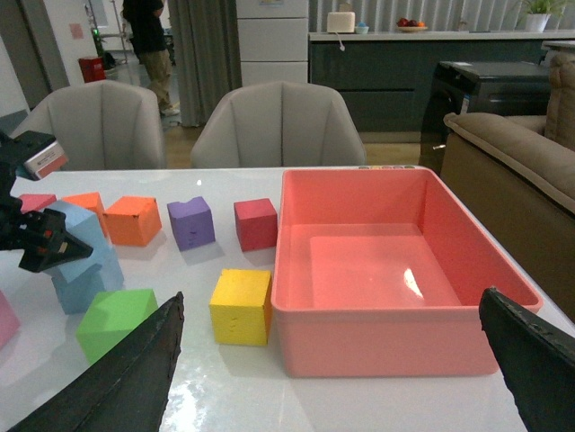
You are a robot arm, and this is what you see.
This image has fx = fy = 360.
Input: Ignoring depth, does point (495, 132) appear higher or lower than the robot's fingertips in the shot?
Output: Higher.
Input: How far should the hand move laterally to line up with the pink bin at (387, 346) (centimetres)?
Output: Right 8.6 cm.
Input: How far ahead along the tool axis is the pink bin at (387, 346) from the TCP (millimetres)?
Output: Around 158 mm.
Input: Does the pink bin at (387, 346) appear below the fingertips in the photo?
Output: Yes.
